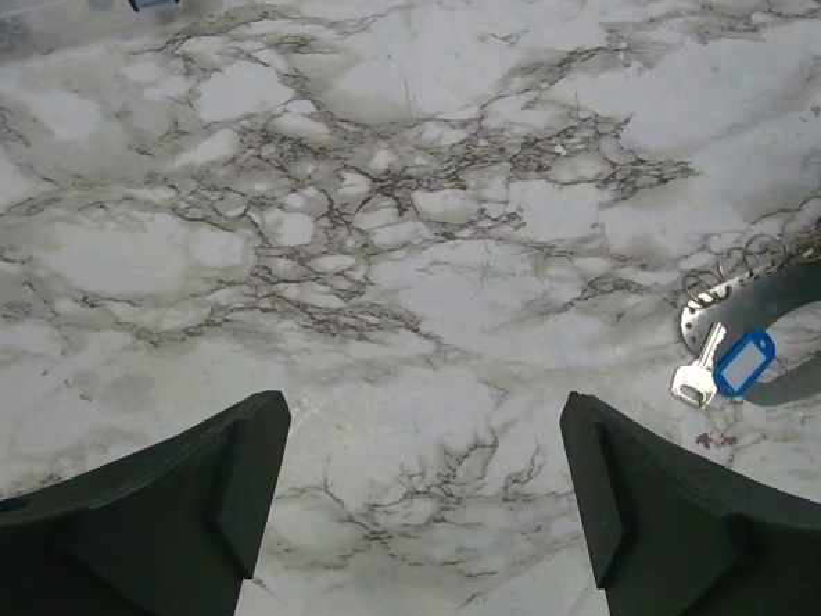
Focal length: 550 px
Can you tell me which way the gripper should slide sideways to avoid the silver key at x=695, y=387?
Left.
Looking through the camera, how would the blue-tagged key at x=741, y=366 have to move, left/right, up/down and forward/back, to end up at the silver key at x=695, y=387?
29 mm to the left / 12 mm down / 4 mm back.
